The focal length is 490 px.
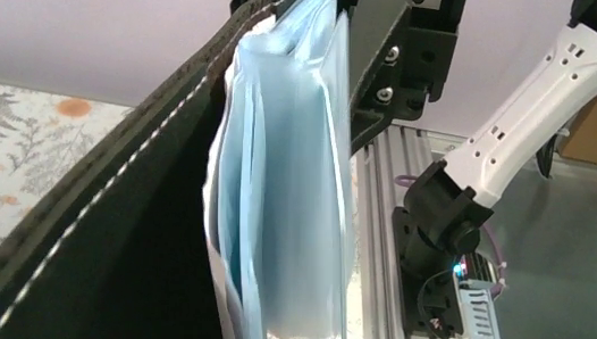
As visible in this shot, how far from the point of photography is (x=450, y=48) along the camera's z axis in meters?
0.214

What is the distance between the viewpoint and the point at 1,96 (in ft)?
2.455

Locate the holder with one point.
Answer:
[80, 296]

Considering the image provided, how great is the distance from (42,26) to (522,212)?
2.588 ft

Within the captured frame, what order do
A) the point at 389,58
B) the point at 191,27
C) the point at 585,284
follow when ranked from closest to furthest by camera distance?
1. the point at 389,58
2. the point at 585,284
3. the point at 191,27

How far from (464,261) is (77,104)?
0.605 meters

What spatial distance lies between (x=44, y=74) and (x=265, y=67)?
849mm

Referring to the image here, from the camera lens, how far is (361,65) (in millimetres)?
176

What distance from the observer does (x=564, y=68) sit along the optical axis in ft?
1.466

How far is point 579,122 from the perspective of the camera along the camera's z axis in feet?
2.685

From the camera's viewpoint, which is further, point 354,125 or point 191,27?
point 191,27

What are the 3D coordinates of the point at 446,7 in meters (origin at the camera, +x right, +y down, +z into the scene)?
(0.063, -0.069, 0.207)

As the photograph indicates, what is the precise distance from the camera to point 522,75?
2.563 ft

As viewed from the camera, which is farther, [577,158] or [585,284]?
[577,158]

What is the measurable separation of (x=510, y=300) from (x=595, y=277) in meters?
0.158

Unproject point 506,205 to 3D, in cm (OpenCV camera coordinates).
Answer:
(32.4, 5.5, 73.9)

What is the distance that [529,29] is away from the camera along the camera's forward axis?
2.400 ft

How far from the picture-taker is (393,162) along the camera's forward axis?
78.0 cm
